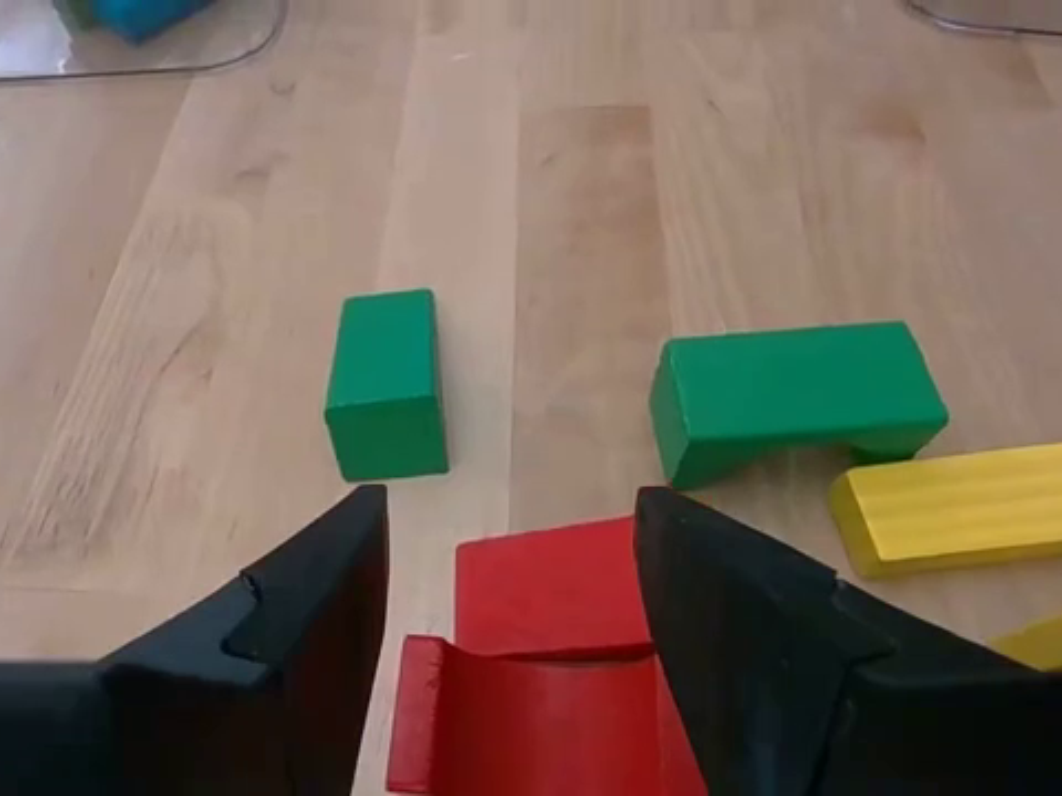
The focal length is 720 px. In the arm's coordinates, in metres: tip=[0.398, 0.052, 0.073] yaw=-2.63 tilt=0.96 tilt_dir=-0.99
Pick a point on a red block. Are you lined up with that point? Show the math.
Red block: pixel (552, 662)
Where the gripper would land, going straight down: (519, 652)
Offset right in the image ≈ 0.007 m
Offset up in the image ≈ -0.003 m
Image right, in the arm's axes = (cos(yaw), sin(yaw)) = (cos(-2.63), sin(-2.63)) = (-0.872, -0.490)
Image up, in the arm's axes = (-sin(yaw), cos(yaw)) = (0.490, -0.872)
Move = offset right × image right + offset up × image up = 0.007 × (-0.872, -0.490) + (-0.003) × (0.490, -0.872) = (-0.008, -0.001) m
Goal = tip + move = (0.398, 0.052) + (-0.008, -0.001) = (0.390, 0.051) m
Length of the move = √((-0.008)² + (-0.001)²) = 0.008 m
Lined up (within 0.02 m)? 0.008 < 0.02, so yes
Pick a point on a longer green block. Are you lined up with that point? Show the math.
Longer green block: pixel (797, 399)
Where the gripper would land, going straight down: (519, 652)
Offset right in the image ≈ 0.069 m
Offset up in the image ≈ 0.051 m
Image right, in the arm's axes = (cos(yaw), sin(yaw)) = (cos(-2.63), sin(-2.63)) = (-0.872, -0.490)
Image up, in the arm's axes = (-sin(yaw), cos(yaw)) = (0.490, -0.872)
Move = offset right × image right + offset up × image up = 0.069 × (-0.872, -0.490) + 0.051 × (0.490, -0.872) = (-0.035, -0.078) m
Goal = tip + move = (0.398, 0.052) + (-0.035, -0.078) = (0.363, -0.026) m
Length of the move = √((-0.035)² + (-0.078)²) = 0.085 m
Lined up (within 0.02 m)? 0.085 ≥ 0.02, so no
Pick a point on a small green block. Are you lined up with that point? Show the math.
Small green block: pixel (388, 383)
Where the gripper would land, going straight down: (519, 652)
Offset right in the image ≈ -0.031 m
Offset up in the image ≈ 0.065 m
Image right, in the arm's axes = (cos(yaw), sin(yaw)) = (cos(-2.63), sin(-2.63)) = (-0.872, -0.490)
Image up, in the arm's axes = (-sin(yaw), cos(yaw)) = (0.490, -0.872)
Move = offset right × image right + offset up × image up = -0.031 × (-0.872, -0.490) + 0.065 × (0.490, -0.872) = (0.059, -0.041) m
Goal = tip + move = (0.398, 0.052) + (0.059, -0.041) = (0.457, 0.011) m
Length of the move = √(0.059² + (-0.041)²) = 0.072 m
Lined up (within 0.02 m)? 0.072 ≥ 0.02, so no
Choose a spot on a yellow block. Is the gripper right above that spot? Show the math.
Yellow block: pixel (996, 498)
Where the gripper would land, going straight down: (519, 652)
Offset right in the image ≈ 0.113 m
Offset up in the image ≈ 0.030 m
Image right, in the arm's axes = (cos(yaw), sin(yaw)) = (cos(-2.63), sin(-2.63)) = (-0.872, -0.490)
Image up, in the arm's axes = (-sin(yaw), cos(yaw)) = (0.490, -0.872)
Move = offset right × image right + offset up × image up = 0.113 × (-0.872, -0.490) + 0.030 × (0.490, -0.872) = (-0.084, -0.082) m
Goal = tip + move = (0.398, 0.052) + (-0.084, -0.082) = (0.314, -0.030) m
Length of the move = √((-0.084)² + (-0.082)²) = 0.117 m
Lined up (within 0.02 m)? 0.117 ≥ 0.02, so no
